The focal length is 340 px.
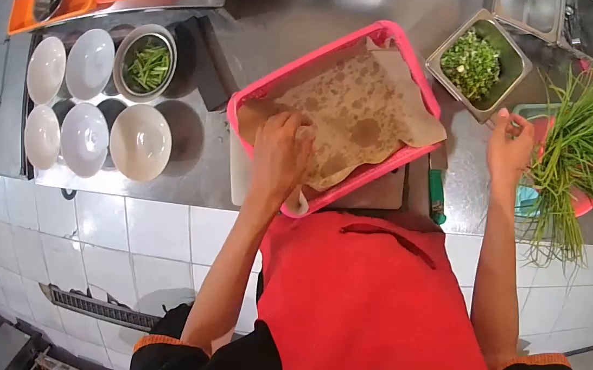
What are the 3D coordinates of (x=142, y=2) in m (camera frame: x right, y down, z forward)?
(-0.308, -0.332, 0.505)

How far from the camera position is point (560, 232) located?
1.629ft

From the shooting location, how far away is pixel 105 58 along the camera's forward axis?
59.9 cm

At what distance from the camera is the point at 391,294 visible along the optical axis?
343 millimetres

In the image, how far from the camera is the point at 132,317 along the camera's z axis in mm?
1879

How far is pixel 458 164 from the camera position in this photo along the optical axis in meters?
0.660

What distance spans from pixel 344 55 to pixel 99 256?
1.908 m

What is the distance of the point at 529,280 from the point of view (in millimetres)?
1605

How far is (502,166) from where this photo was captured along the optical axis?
425 millimetres

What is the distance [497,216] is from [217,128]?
0.538m

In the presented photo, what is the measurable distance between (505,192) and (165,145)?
619 millimetres

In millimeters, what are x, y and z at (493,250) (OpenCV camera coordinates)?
(284, 96, 418)

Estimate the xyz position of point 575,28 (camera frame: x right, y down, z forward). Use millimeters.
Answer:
(609, -391, 507)

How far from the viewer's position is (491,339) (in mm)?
376

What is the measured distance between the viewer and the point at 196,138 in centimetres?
67.0
